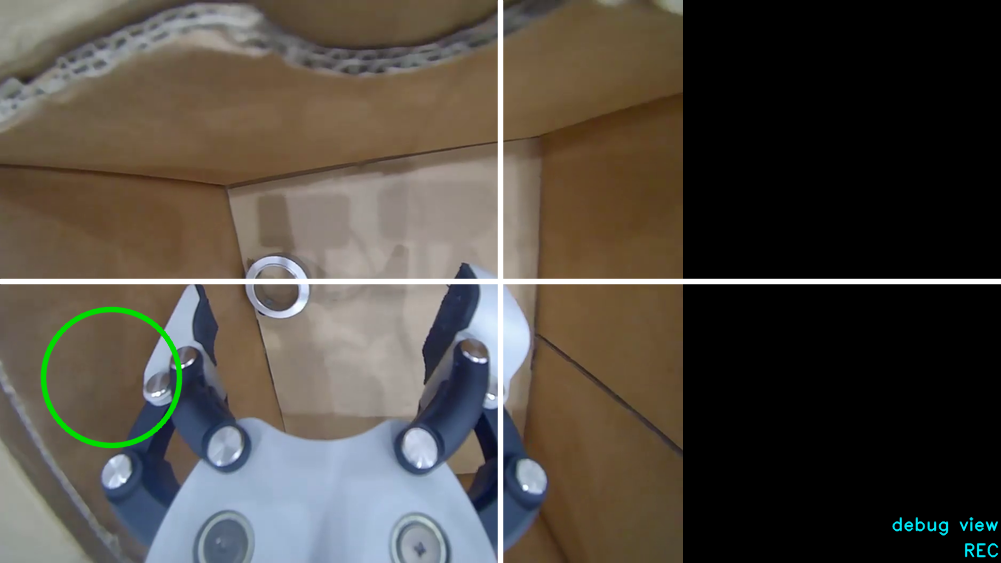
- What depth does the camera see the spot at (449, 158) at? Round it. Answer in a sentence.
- The spot at (449, 158) sits about 16 cm away.
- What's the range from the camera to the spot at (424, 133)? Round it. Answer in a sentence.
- The spot at (424, 133) sits about 12 cm away.
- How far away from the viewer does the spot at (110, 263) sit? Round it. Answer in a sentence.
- It's roughly 10 cm from the lens.
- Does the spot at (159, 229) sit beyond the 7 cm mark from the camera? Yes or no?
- Yes.
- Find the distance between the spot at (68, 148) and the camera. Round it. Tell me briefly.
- 7 cm or so.
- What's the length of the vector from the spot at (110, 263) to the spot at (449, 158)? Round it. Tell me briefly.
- Looks like 19 cm.
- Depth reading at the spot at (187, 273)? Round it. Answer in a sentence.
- The depth is 14 cm.
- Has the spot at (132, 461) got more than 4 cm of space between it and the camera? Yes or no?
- Yes.
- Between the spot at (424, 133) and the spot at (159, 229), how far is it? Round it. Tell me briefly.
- approx 14 cm
